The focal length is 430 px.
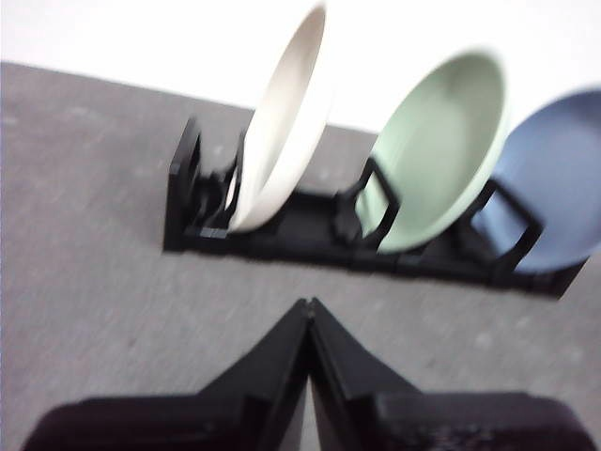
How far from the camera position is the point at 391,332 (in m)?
0.352

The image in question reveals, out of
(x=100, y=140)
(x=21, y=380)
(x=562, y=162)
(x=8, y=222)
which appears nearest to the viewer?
(x=21, y=380)

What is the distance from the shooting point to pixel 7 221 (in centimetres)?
35.5

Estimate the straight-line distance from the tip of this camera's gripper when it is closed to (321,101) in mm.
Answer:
204

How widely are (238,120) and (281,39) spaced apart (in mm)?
152

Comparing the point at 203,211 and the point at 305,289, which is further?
the point at 203,211

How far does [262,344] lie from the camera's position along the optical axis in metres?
0.099

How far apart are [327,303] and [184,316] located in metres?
0.118

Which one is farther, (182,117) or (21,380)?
(182,117)

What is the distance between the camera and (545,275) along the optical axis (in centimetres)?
44.5

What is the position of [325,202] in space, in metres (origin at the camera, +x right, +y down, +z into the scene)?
(0.020, -0.027, 0.485)

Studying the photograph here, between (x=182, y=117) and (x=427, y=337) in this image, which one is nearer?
(x=427, y=337)

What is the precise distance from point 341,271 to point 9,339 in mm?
260

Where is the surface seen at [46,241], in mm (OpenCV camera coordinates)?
(-210, 13, 345)

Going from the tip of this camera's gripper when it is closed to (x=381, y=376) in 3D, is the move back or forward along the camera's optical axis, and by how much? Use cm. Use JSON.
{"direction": "back", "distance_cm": 3.9}

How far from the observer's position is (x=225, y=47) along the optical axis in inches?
27.36

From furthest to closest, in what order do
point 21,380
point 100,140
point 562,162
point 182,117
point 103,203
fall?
1. point 182,117
2. point 100,140
3. point 562,162
4. point 103,203
5. point 21,380

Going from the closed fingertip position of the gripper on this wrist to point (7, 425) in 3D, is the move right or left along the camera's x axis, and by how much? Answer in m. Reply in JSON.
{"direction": "left", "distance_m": 0.159}

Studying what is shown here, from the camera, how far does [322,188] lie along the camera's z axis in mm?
555

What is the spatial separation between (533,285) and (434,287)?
0.113 meters

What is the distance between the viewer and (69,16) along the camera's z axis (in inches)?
25.35

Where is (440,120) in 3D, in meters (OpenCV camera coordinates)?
(0.137, -0.109, 0.441)

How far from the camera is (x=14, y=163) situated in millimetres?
430

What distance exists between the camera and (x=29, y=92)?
0.586 metres

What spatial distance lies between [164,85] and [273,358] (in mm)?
715

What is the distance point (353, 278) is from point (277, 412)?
32.7cm

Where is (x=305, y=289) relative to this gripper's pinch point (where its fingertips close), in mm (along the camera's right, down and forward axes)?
(-3, 26, 248)
